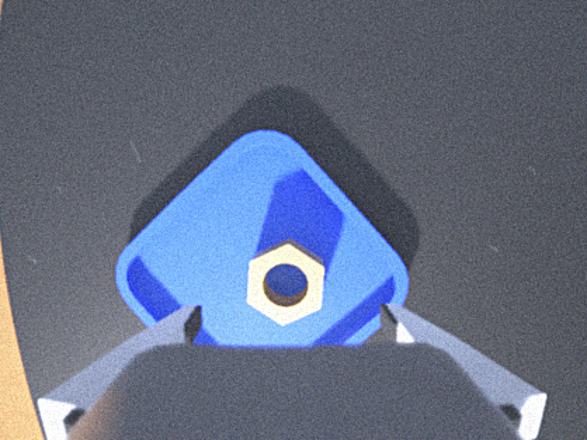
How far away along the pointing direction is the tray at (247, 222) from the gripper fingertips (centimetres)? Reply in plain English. The approach-axis offset between the TCP and the tray at (247, 222) is 8.8 centimetres.
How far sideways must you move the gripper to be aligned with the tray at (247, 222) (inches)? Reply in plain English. The side-to-side move that centers the gripper on the tray at (247, 222) is 0.9 inches to the left.
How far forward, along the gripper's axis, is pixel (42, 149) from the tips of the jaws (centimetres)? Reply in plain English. Depth-wise, along the approach, pixel (42, 149) lies in front of the fingers by 9.6 centimetres.
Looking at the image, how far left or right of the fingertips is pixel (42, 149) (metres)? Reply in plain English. With respect to the gripper tips, the lateral displacement of pixel (42, 149) is 0.161 metres to the left.
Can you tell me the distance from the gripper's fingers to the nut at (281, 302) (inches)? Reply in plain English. Measured at the fingertips, my distance to the nut at (281, 302) is 3.1 inches.
